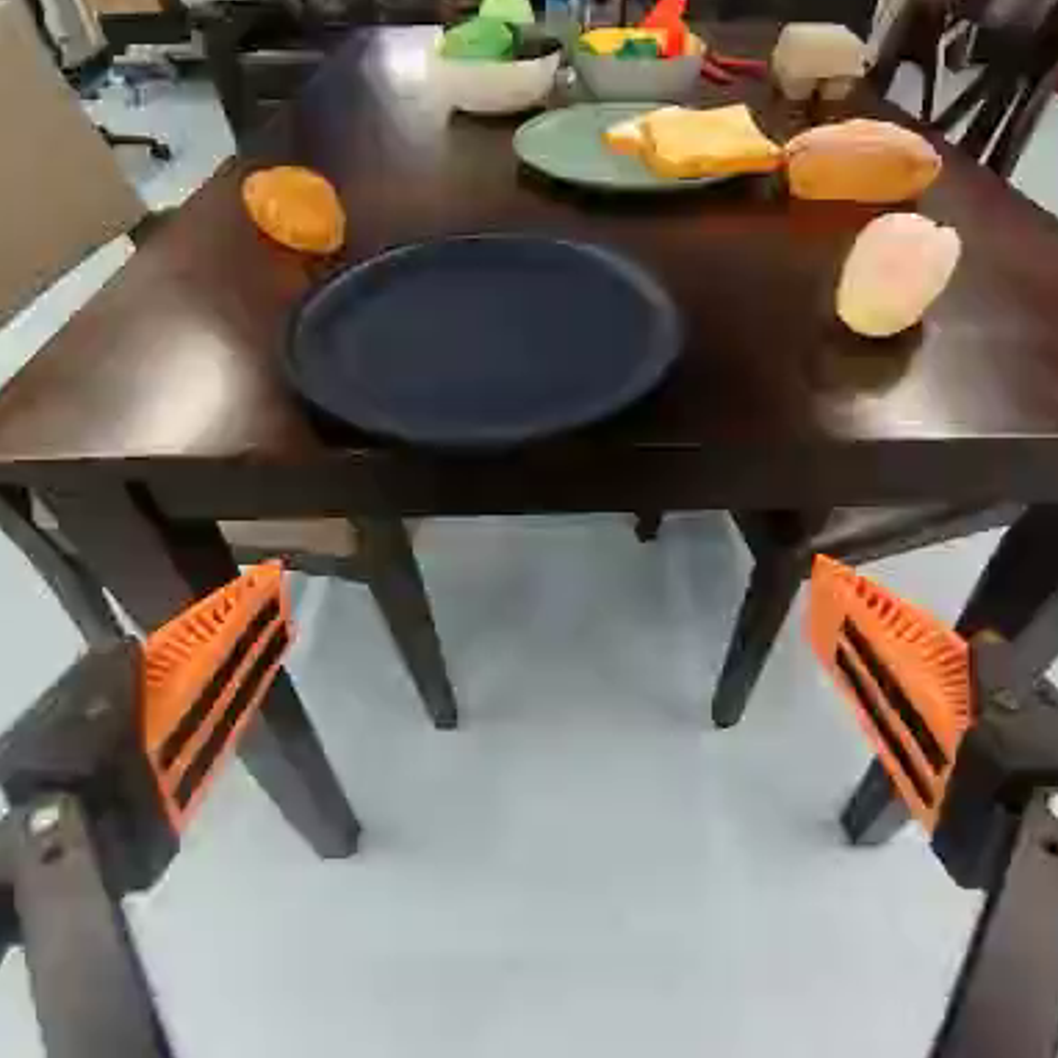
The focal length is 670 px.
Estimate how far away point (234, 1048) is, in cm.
69.7
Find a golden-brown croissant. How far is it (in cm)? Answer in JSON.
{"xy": [297, 209], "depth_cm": 52.1}
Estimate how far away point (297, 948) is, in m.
0.77
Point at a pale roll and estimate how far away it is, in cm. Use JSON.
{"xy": [898, 272], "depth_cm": 41.5}
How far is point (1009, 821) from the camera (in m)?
0.11
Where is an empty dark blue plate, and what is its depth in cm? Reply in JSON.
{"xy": [483, 339], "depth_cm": 42.0}
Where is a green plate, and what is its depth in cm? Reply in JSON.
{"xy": [580, 164], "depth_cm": 66.4}
